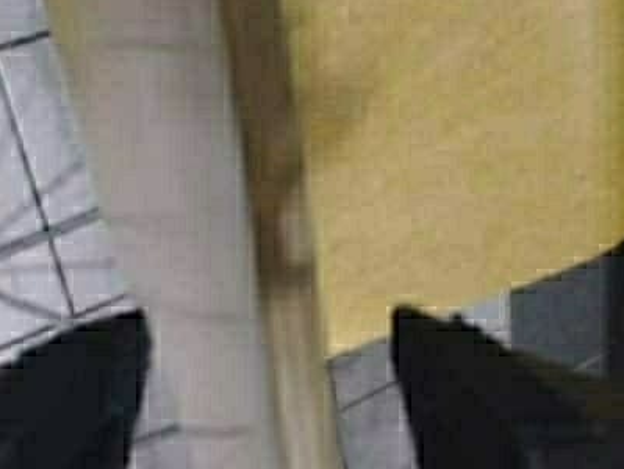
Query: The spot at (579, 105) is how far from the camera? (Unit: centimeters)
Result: Approx. 66.9 centimeters.
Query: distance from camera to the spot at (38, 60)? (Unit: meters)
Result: Approx. 0.913 meters.
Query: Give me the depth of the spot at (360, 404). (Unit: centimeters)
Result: Approx. 120.0 centimeters.
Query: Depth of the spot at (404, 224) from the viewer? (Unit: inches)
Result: Approx. 26.5 inches.
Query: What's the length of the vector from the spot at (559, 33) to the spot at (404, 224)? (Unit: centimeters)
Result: Approx. 15.0 centimeters.
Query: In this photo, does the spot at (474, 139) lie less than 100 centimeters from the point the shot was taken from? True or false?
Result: True.
